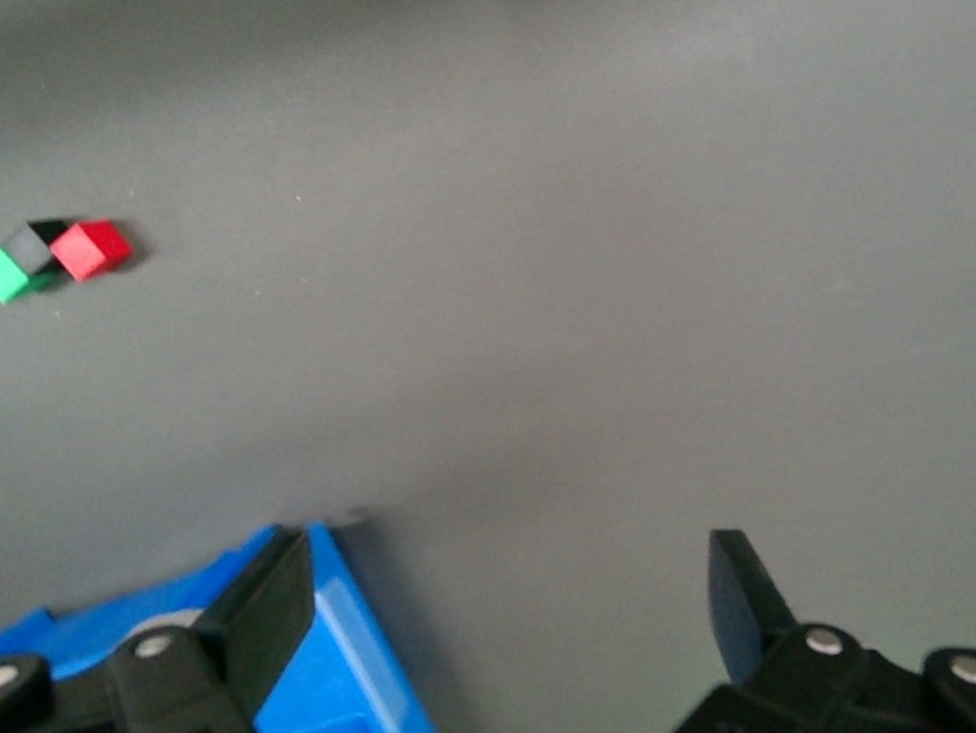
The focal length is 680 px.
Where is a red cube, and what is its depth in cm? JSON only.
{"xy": [91, 247], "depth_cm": 55.5}
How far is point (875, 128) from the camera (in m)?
0.523
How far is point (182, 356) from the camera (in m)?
0.602
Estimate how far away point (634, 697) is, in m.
0.654
